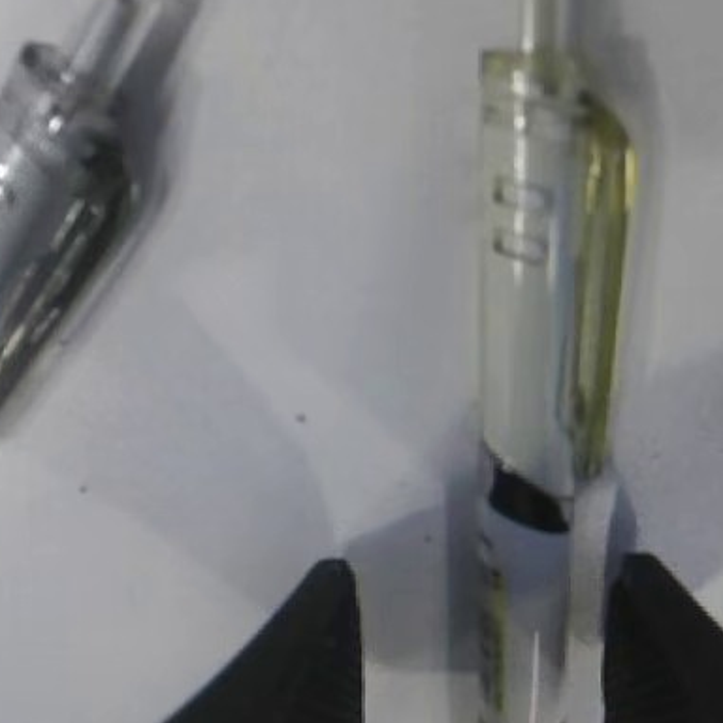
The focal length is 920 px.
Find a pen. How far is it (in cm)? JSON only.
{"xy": [556, 153], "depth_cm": 9.1}
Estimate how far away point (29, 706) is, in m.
0.13
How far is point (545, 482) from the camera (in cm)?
10.5
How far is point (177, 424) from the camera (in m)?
0.11
